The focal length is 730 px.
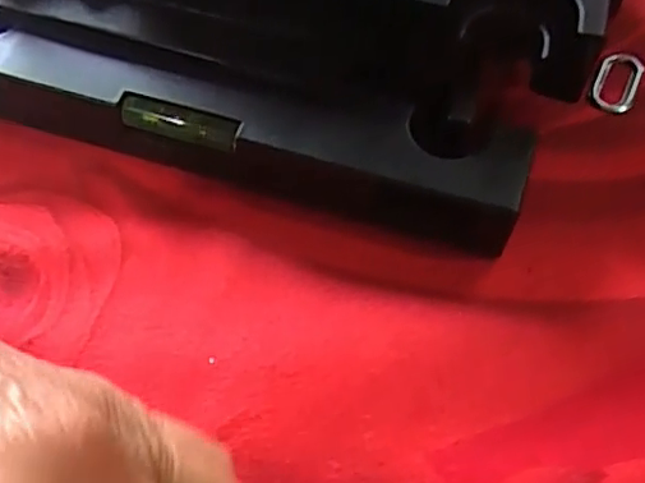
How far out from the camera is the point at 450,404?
0.609 ft

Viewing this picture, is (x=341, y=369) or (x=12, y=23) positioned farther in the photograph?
(x=12, y=23)

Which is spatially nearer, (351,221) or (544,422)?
(544,422)

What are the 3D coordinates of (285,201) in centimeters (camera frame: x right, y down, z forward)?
(-1.1, -1.2, 21.6)

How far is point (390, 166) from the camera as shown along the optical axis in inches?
7.81

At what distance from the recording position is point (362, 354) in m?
0.19

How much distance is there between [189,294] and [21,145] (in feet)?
0.26

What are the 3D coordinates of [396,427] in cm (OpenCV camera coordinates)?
(1.8, 4.6, 18.3)

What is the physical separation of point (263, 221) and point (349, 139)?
0.04 m

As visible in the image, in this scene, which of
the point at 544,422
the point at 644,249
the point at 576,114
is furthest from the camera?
the point at 576,114

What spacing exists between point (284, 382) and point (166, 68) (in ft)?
0.33

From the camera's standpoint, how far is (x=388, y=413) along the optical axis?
184 millimetres

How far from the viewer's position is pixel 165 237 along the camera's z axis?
0.21 metres

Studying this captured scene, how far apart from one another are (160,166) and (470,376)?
0.364ft

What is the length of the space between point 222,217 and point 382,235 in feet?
0.16

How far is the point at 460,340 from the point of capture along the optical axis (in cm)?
19.4

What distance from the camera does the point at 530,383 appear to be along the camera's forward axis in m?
0.19

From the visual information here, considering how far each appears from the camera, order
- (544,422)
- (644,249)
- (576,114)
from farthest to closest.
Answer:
1. (576,114)
2. (644,249)
3. (544,422)

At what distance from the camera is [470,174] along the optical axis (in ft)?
0.66

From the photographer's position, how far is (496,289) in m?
0.20

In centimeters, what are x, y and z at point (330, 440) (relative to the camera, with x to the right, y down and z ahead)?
(0.2, 4.9, 17.9)

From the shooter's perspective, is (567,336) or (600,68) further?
(600,68)

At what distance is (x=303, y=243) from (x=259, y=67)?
0.05 m
